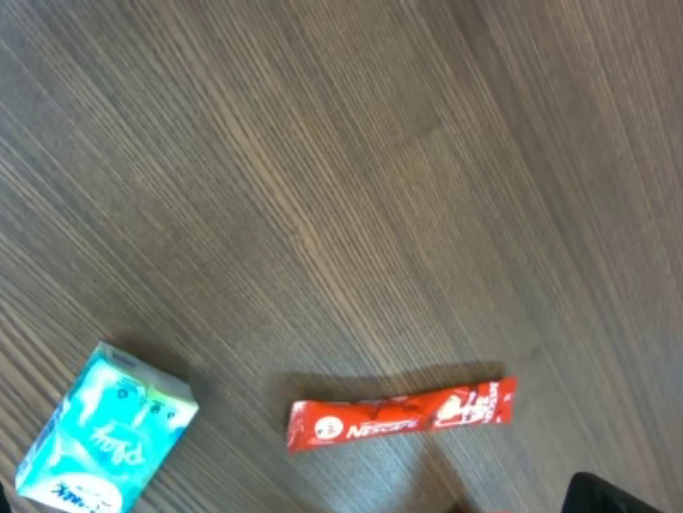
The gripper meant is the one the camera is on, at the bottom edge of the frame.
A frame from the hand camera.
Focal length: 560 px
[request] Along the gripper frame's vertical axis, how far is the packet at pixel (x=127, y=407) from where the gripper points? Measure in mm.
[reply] 74 millimetres down
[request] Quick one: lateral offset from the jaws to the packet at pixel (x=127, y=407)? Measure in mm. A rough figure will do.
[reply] 70 millimetres left
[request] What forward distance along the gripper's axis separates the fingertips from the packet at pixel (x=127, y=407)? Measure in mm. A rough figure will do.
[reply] 129 millimetres
